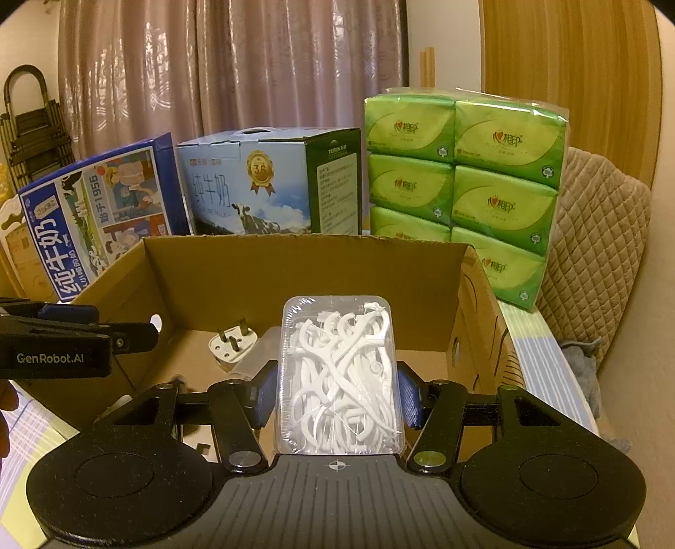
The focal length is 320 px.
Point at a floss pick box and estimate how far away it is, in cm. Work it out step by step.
Position in the image: (338, 376)
Edge pixels: (278, 376), (397, 374)
Size in pixels = √((397 − 278)² + (376 − 374)²) = 119 px
Physical size ≈ 4.7 cm
Distance = focal length × physical size ÷ size in pixels = 320 × 4.7 ÷ 119 = 12.6 cm
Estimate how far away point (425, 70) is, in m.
0.69
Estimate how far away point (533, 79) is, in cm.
37.0
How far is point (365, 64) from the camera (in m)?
1.03
